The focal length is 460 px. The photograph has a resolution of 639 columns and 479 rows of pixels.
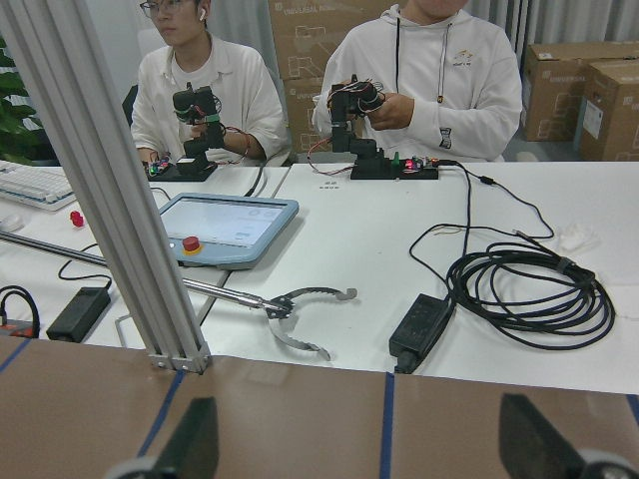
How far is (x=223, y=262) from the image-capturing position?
0.790m

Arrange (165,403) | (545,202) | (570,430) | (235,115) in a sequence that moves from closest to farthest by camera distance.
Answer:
(570,430)
(165,403)
(545,202)
(235,115)

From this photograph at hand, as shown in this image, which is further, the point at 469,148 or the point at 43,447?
the point at 469,148

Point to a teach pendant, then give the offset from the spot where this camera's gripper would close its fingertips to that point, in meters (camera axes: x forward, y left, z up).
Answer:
[225,225], offset (0.723, 0.202, 0.082)

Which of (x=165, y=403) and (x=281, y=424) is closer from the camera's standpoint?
(x=281, y=424)

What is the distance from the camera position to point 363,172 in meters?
1.049

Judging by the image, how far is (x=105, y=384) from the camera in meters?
0.534

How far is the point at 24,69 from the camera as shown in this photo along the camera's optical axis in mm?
357

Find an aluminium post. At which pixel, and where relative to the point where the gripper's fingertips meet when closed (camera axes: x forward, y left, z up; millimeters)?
(111, 200), offset (252, 201, 93)

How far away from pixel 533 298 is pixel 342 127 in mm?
568

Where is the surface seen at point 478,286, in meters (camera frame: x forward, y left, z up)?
(0.711, -0.236, -0.077)

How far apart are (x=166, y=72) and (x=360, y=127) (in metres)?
0.649

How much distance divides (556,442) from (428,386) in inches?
15.47

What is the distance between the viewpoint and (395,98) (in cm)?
114.2

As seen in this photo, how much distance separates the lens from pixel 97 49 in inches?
14.12

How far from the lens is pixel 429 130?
3.992ft

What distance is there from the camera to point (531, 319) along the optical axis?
2.104 feet

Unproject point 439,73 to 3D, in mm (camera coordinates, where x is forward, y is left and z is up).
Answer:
(1230, -305, 435)

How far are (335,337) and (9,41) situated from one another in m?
0.500
